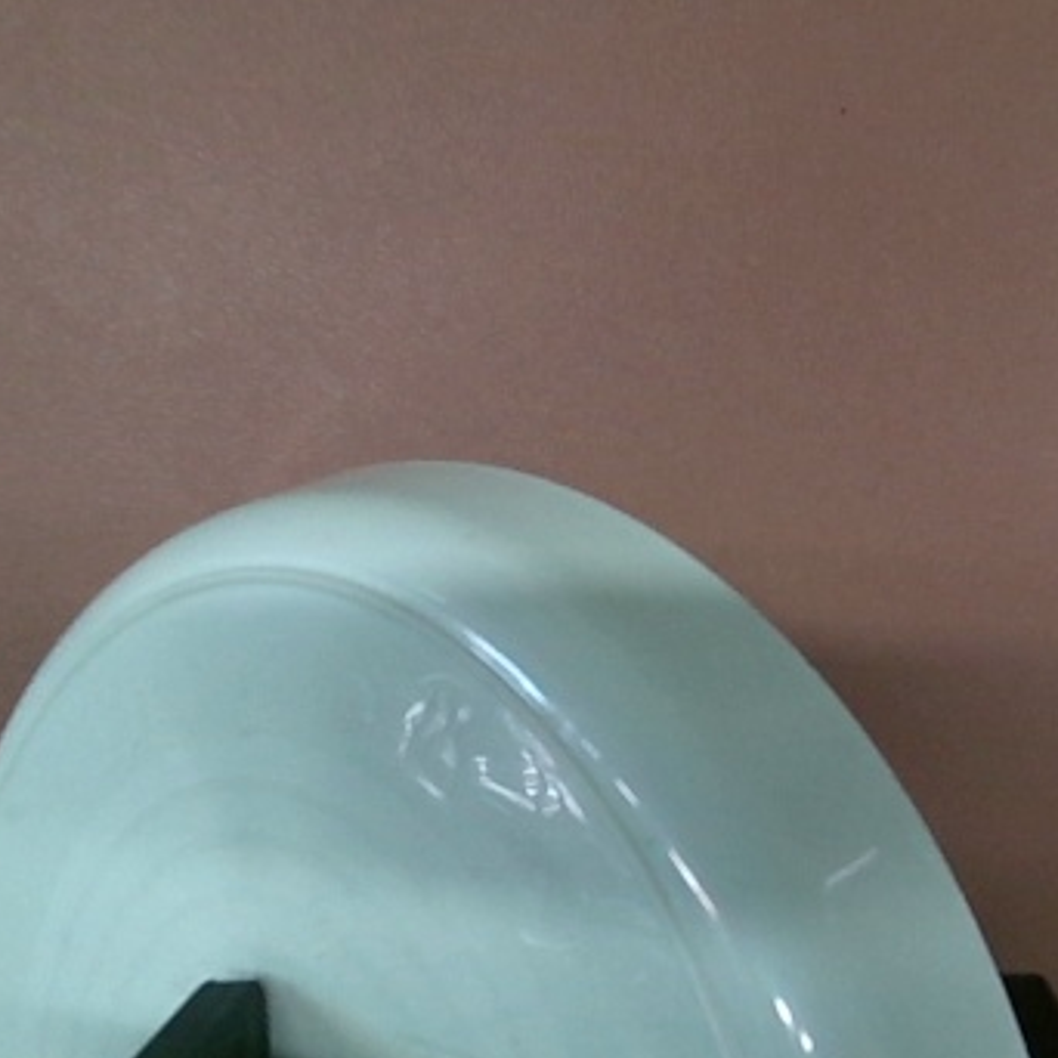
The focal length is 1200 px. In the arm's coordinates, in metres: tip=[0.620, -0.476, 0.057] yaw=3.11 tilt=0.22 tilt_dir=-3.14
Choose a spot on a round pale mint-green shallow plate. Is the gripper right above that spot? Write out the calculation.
Round pale mint-green shallow plate: pixel (422, 750)
Spot straight below the gripper: (627, 1001)
Gap right in the picture ≈ -0.025 m
Gap up in the picture ≈ 0.046 m
Picture right, in the arm's axes = (cos(yaw), sin(yaw)) = (cos(3.11), sin(3.11)) = (-1.000, 0.032)
Picture up, in the arm's axes = (-sin(yaw), cos(yaw)) = (-0.032, -1.000)
Move = gap right * picture right + gap up * picture up = -0.025 * (-1.000, 0.032) + 0.046 * (-0.032, -1.000) = (0.024, -0.047) m
Target = tip + move = (0.620, -0.476) + (0.024, -0.047) = (0.644, -0.523) m
Distance to move = sqrt(0.024^2 + (-0.047)^2) = 0.053 m
Lined up (within 0.02 m)? 0.053 >= 0.02, so no
